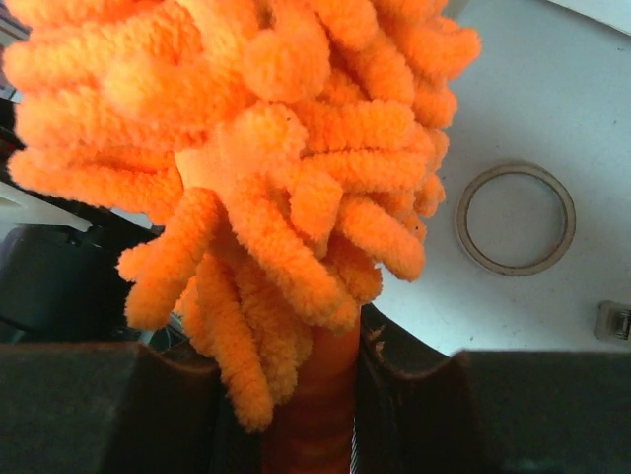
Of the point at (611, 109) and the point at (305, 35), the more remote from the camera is the point at (611, 109).
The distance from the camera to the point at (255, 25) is 6 cm.
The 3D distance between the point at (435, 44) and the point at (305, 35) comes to 3 cm.
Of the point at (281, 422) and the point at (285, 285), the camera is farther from the point at (281, 422).
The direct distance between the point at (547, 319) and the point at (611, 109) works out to 18 cm.
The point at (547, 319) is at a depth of 32 cm.
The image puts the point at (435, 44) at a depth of 8 cm.
